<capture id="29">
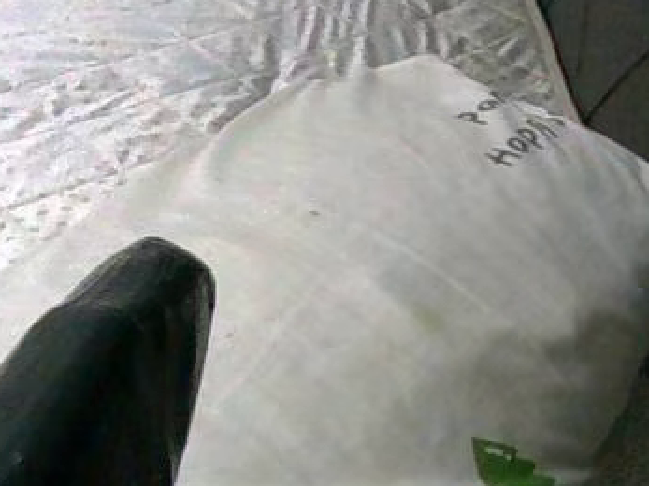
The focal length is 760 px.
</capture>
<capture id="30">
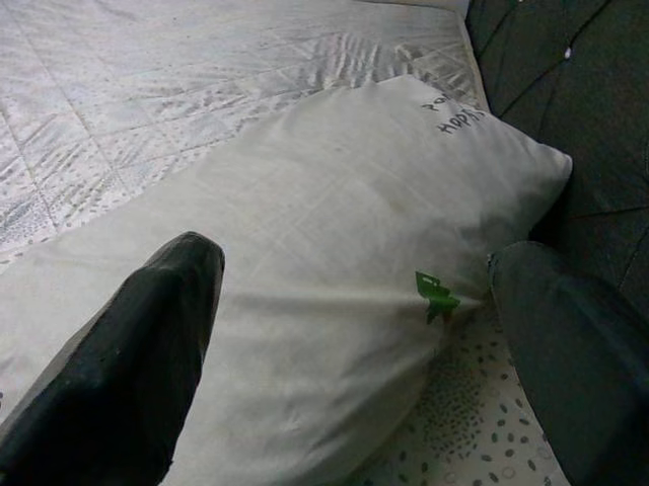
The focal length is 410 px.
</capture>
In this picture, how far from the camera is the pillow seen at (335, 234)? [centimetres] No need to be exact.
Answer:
33 cm
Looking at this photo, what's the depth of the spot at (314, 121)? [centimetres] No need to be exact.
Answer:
47 cm
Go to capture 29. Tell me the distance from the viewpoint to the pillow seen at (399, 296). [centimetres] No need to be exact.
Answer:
36 cm
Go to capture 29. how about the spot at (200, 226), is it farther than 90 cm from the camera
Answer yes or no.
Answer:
No
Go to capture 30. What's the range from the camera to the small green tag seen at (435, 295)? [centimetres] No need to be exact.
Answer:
33 cm
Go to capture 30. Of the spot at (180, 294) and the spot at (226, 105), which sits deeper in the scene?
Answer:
The spot at (226, 105)
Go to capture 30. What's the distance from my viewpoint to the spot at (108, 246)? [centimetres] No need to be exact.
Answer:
34 cm
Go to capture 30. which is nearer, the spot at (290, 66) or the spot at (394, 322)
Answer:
The spot at (394, 322)
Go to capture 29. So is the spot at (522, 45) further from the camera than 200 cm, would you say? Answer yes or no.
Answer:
No
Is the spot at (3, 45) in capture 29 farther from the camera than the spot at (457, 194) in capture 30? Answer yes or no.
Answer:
Yes
